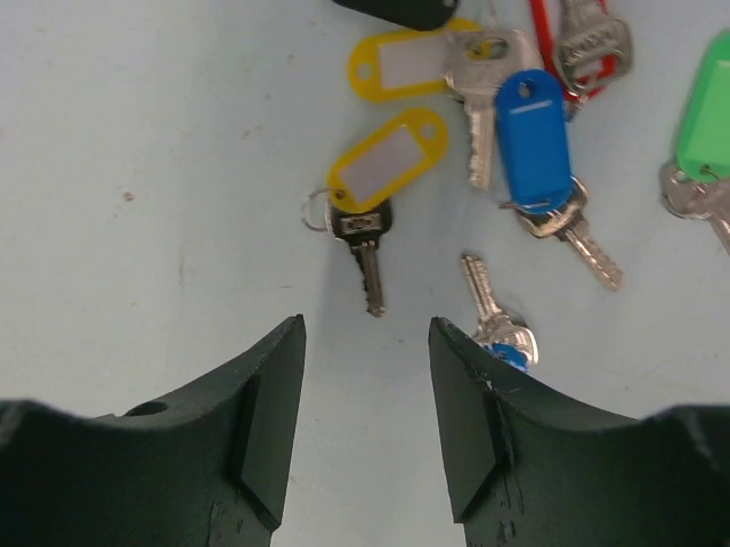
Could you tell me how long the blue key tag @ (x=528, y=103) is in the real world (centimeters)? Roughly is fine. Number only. 5
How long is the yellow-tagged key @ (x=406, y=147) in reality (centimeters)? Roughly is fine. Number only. 5
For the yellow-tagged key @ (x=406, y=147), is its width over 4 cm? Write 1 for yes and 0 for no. 0
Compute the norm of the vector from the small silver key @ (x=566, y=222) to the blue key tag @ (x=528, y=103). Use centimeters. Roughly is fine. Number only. 5
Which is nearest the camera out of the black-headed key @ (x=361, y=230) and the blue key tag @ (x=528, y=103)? blue key tag
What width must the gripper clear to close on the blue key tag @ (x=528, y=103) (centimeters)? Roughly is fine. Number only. 2
